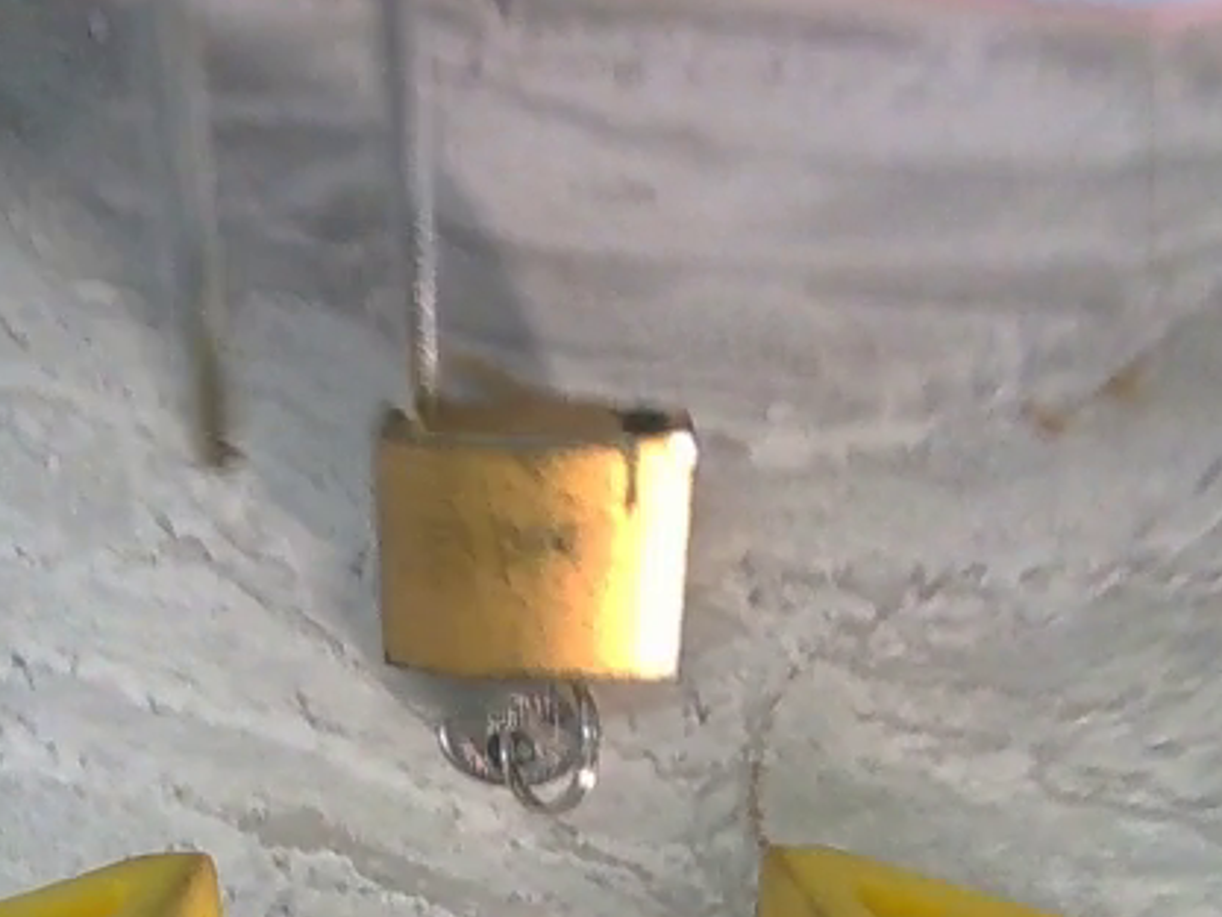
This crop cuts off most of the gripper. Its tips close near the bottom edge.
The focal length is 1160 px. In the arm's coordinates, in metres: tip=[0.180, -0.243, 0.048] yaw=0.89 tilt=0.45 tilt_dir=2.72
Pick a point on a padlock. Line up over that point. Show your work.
Padlock: at (536, 548)
Where the gripper would land: (508, 787)
Offset right in the picture ≈ 0.004 m
Offset up in the picture ≈ 0.028 m
Picture right, in the arm's axes = (cos(yaw), sin(yaw)) = (cos(0.89), sin(0.89)) = (0.629, 0.777)
Picture up, in the arm's axes = (-sin(yaw), cos(yaw)) = (-0.777, 0.629)
Move = offset right · picture right + offset up · picture up = 0.004 · (0.629, 0.777) + 0.028 · (-0.777, 0.629) = (-0.019, 0.021) m
Target = tip + move = (0.180, -0.243) + (-0.019, 0.021) = (0.161, -0.222) m
Distance to move = √((-0.019)² + 0.021²) = 0.028 m
Lined up before the move (within 0.02 m)? 0.028 ≥ 0.02, so no
